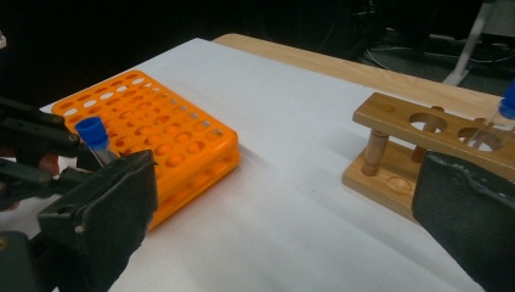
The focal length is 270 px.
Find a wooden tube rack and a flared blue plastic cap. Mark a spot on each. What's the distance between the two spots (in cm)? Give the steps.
Wooden tube rack: at (381, 173), depth ≈ 23.9 cm
Flared blue plastic cap: at (90, 128), depth ≈ 17.0 cm
Difference across the image ≈ 22.4 cm
Depth difference = 23.9 - 17.0 = 6.9 cm
Straight-line distance = sqrt(difference across the image^2 + depth difference^2) = sqrt(22.4^2 + 6.9^2) = 23.4 cm
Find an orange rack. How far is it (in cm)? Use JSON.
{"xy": [152, 121], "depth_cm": 28.5}
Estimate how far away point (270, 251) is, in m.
0.214
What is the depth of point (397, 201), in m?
0.218
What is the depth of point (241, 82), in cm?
42.5
